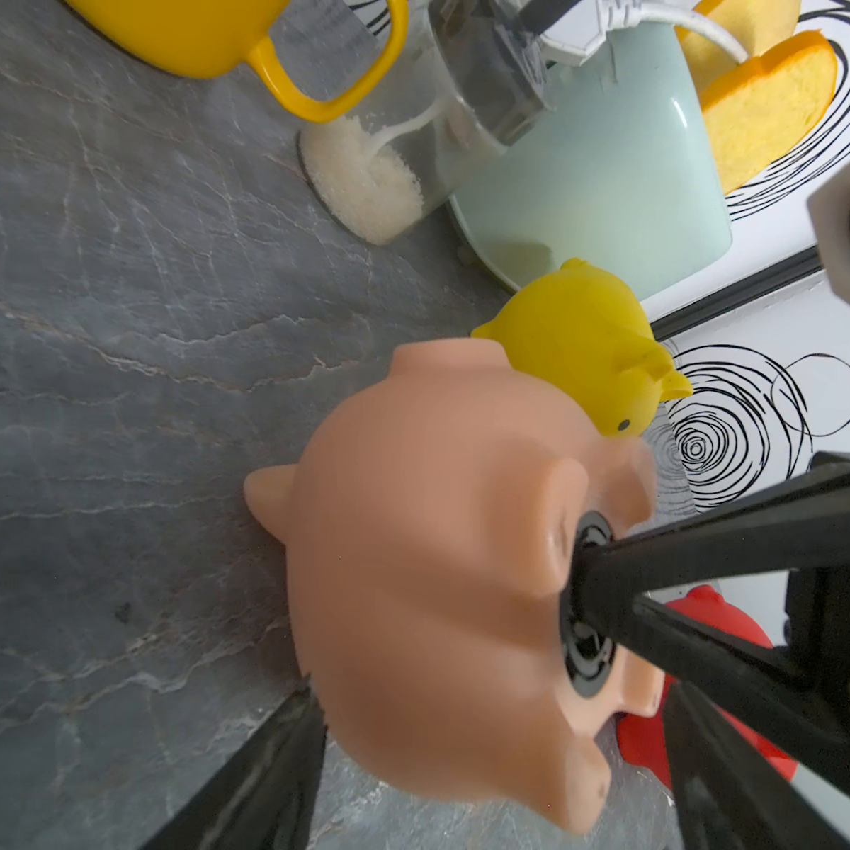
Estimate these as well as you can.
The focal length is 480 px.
the yellow pig at column 581, row 346 axial distance ahead of gripper = 0.192 metres.
